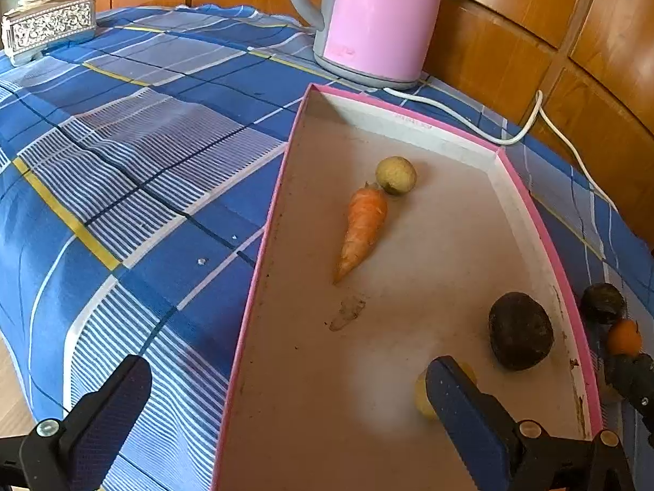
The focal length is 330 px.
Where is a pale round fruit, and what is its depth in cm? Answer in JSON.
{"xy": [396, 175], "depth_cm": 19.9}
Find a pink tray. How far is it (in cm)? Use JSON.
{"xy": [333, 481], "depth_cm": 10.4}
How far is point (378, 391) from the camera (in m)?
0.129
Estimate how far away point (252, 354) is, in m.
0.132
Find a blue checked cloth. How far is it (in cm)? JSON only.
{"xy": [116, 167], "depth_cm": 19.1}
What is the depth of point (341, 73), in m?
0.345
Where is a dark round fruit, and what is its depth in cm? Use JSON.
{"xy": [521, 330], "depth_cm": 13.4}
